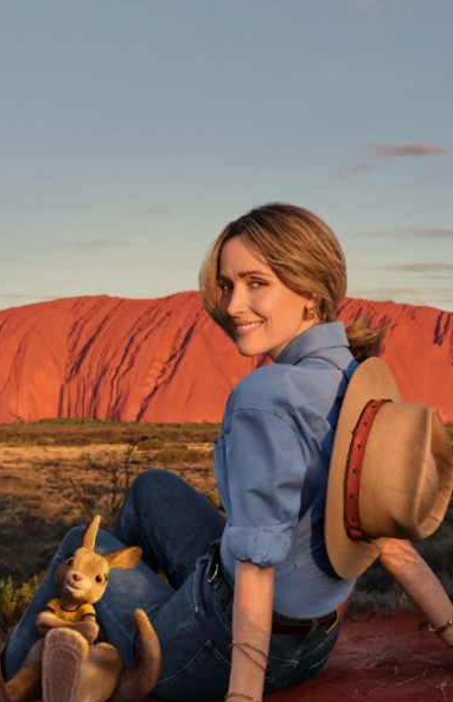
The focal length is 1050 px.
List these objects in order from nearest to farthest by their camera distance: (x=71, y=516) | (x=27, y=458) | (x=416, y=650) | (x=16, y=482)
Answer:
(x=416, y=650)
(x=71, y=516)
(x=16, y=482)
(x=27, y=458)

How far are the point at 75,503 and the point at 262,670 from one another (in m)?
17.9

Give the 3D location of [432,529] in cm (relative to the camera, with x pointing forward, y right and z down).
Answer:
(387, 76, 66)

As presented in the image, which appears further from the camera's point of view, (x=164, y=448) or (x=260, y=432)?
(x=164, y=448)

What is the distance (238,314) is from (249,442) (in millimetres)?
541

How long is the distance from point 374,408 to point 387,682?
199cm

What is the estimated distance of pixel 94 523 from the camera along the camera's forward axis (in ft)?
13.7

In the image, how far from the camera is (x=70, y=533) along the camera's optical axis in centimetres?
444

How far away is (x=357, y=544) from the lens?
384cm

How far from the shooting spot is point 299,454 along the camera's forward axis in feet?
11.8

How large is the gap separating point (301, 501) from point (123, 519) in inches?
43.3

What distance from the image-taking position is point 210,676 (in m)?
4.17

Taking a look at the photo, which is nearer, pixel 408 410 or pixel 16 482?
pixel 408 410

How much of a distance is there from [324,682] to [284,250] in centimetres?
254

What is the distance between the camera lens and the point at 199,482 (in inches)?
1047

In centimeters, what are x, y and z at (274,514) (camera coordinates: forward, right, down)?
(352, 16, 54)

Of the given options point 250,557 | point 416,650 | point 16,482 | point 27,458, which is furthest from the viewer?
point 27,458

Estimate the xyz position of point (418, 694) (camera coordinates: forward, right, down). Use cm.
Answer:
(481, 87, 156)

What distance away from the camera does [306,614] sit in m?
3.97

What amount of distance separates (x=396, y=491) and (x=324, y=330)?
2.25ft

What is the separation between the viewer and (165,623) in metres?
4.13

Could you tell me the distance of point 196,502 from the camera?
4.41 metres

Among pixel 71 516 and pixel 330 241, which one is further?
pixel 71 516
